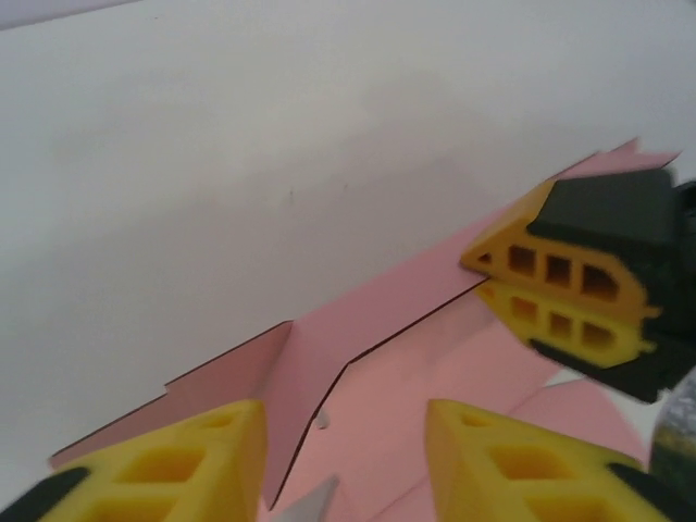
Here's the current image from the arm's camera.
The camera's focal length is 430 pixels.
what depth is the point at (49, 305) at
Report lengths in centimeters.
24.2
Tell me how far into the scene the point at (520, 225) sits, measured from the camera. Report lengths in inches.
4.9
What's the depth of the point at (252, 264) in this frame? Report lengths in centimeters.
27.4
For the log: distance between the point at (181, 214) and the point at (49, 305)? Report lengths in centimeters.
9.1
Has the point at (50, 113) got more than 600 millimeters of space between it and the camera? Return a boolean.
False
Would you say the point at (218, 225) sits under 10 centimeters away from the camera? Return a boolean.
False
